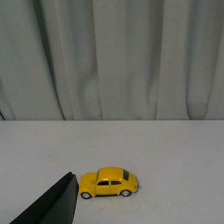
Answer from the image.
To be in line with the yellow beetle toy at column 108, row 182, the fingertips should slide 66 mm to the left.
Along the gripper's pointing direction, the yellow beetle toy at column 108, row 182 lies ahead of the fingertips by 211 mm.
